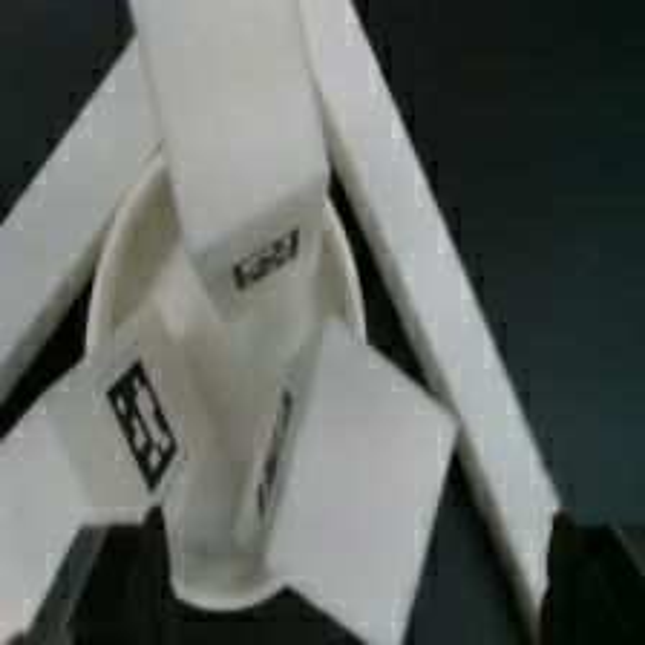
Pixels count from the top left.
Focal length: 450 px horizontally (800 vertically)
| pixel (436, 571) behind pixel (300, 76) (depth) | 4 inches |
| further back: pixel (159, 367) or pixel (263, 318) | pixel (263, 318) |
| extra depth of pixel (410, 358) over pixel (298, 456) | 4 inches |
| sensor-to-pixel (433, 511) distance | 4 inches |
| measured distance pixel (159, 367) to pixel (433, 511) | 4 inches |
